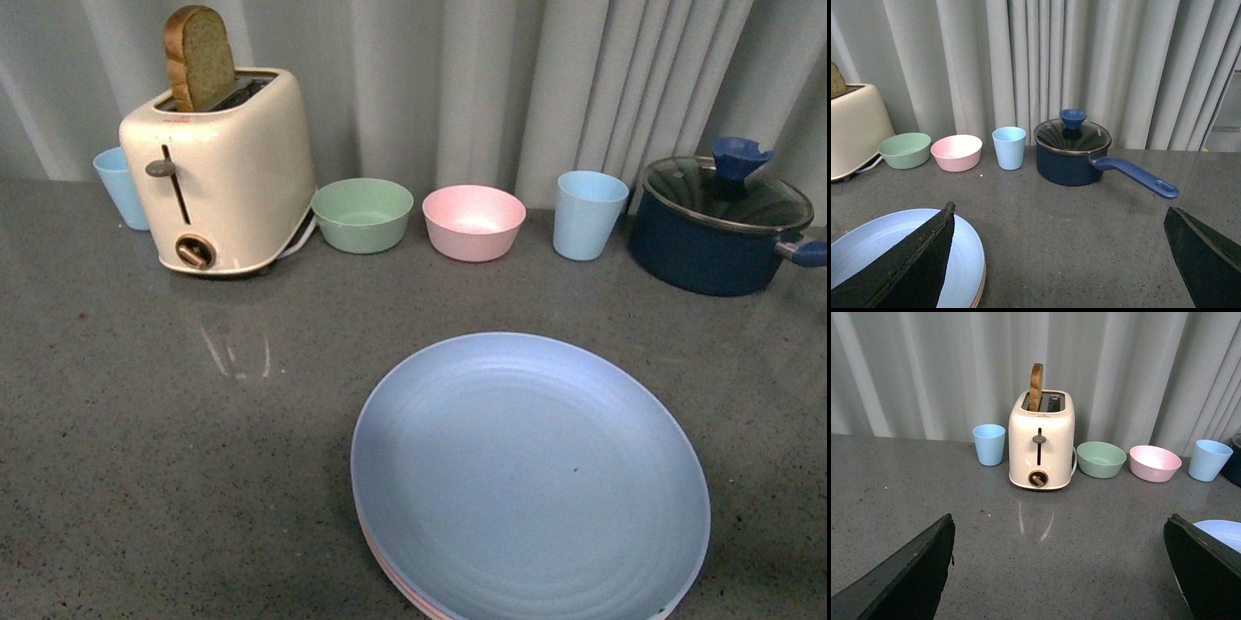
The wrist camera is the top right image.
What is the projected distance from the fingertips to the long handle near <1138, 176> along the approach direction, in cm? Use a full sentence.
To be level with the long handle near <1138, 176>, the gripper must still advance 25.9cm.
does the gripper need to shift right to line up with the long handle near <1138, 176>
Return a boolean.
true
